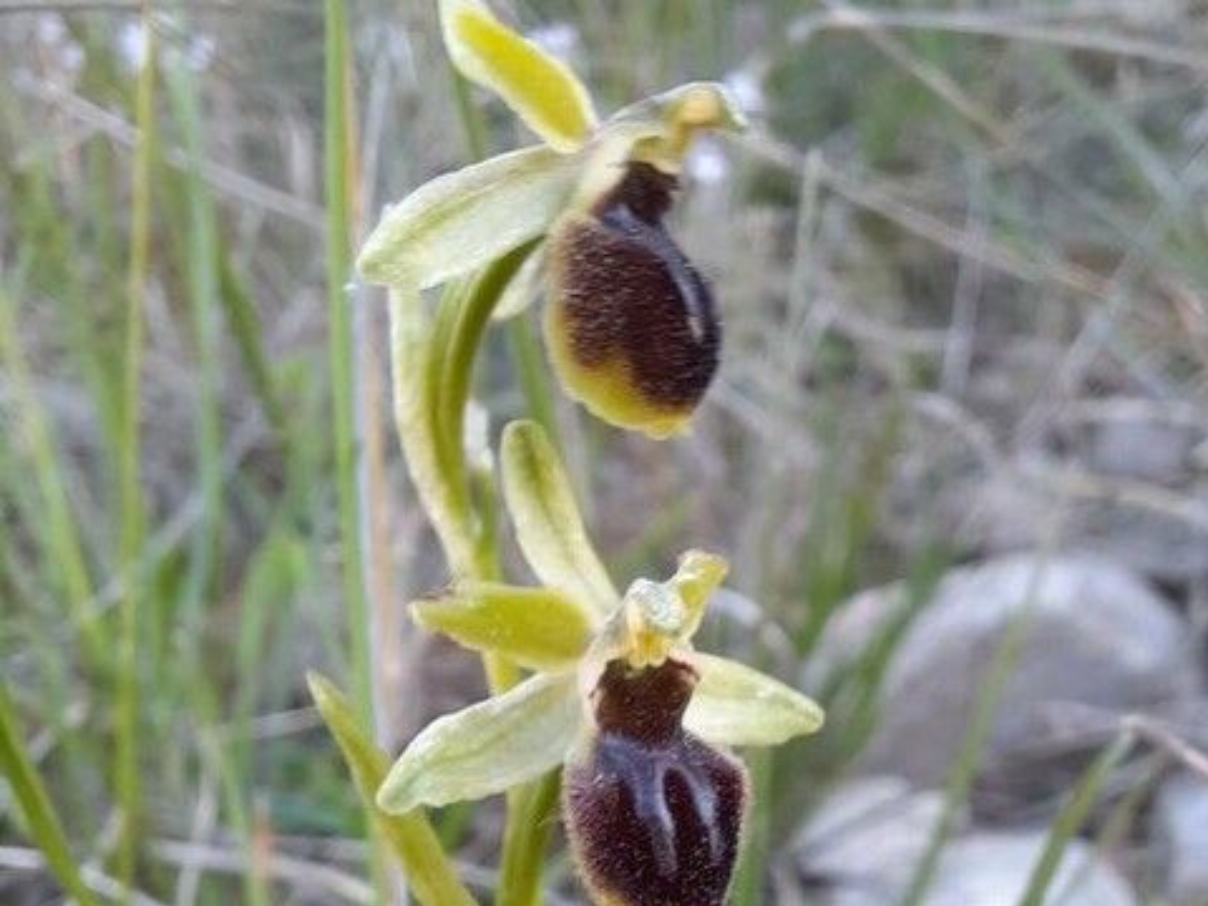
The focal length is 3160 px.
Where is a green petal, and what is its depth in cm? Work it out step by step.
Location: (466, 217)
Edge pixels: (358, 270), (572, 167)
Span in pixels = sqrt((572 - 358)**2 + (270 - 167)**2) = 237 px
Real span ~ 1.0 cm
Depth = focal length * real span / span in pixels = 3160 * 1.0 / 237 = 13.3 cm
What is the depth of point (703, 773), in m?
0.14
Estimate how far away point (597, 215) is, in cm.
14.2
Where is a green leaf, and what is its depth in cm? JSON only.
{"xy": [424, 859], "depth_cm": 13.9}
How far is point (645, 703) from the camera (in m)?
0.14
